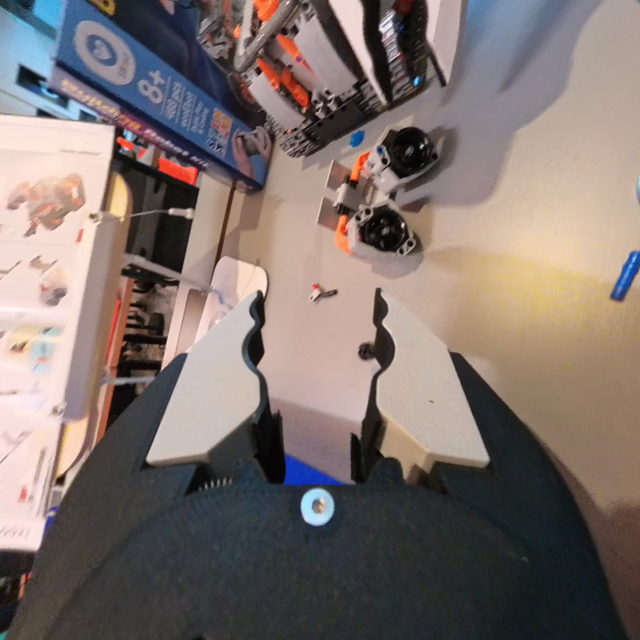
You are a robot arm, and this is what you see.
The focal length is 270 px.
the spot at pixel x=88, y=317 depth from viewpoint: 27 cm
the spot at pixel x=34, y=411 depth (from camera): 26 cm
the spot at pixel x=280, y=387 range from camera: 31 cm
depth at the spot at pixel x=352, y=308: 25 cm
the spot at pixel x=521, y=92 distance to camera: 18 cm
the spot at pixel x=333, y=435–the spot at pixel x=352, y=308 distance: 12 cm
